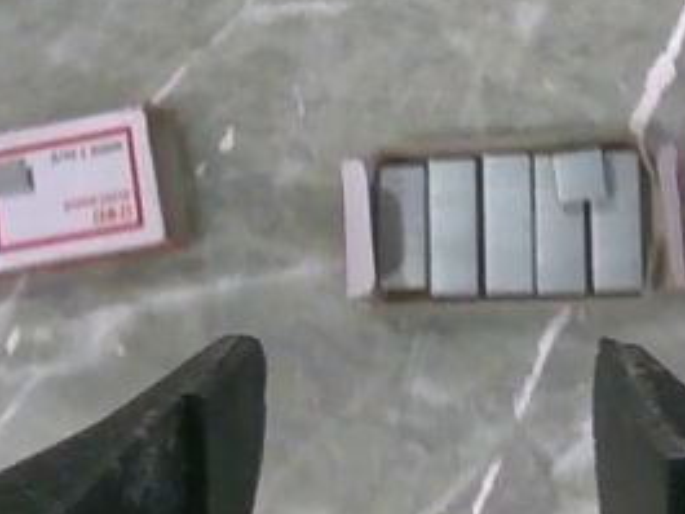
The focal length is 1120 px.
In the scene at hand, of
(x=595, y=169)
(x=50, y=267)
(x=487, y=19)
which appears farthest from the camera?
(x=50, y=267)

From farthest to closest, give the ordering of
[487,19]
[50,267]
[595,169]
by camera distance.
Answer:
[50,267] > [487,19] > [595,169]

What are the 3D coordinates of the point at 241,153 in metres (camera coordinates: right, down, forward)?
(-0.026, -0.028, 0.307)

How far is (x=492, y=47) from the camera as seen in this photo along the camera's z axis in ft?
0.946

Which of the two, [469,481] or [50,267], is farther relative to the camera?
[50,267]

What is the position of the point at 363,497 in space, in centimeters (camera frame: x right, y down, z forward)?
(0.6, 6.2, 29.5)

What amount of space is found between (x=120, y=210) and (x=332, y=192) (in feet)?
0.180

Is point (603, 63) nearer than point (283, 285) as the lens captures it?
Yes

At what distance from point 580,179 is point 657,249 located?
26 millimetres

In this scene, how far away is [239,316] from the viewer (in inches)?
12.03

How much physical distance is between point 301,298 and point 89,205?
60mm

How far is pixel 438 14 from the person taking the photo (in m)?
0.293

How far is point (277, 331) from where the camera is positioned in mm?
302

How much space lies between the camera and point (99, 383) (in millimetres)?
316

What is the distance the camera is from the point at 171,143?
308 millimetres

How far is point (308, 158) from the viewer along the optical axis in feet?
0.989

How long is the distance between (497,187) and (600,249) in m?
0.030

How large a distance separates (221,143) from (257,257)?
33mm

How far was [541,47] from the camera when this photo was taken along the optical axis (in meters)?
0.285

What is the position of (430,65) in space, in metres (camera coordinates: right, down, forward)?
(0.024, -0.050, 0.293)

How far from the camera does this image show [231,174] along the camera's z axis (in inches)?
12.10

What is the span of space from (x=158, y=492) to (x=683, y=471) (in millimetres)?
47

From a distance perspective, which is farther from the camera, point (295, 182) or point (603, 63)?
point (295, 182)
